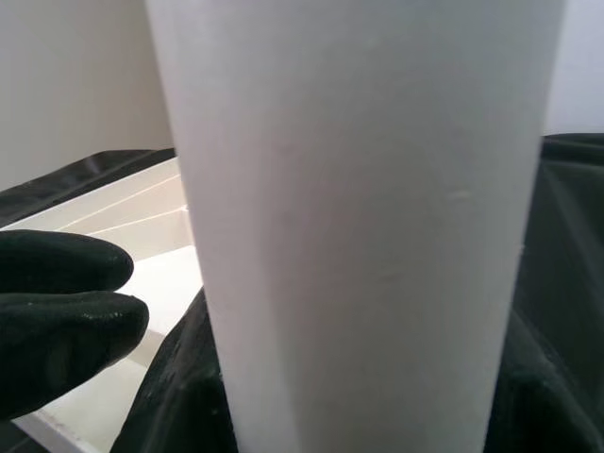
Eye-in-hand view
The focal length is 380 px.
**What's the depth of the point at (239, 190) in this frame? [cm] Leave out the unit.**
5.2

**Where along the depth axis is the leg at (369, 216), counting from the camera? [cm] Leave out the unit.**
4.9

**What depth does the camera see the point at (472, 258) at? [cm] Leave out the unit.**
5.3

**Estimate the distance from the camera to the point at (227, 432). [cm] Leave out the unit.**
6.1

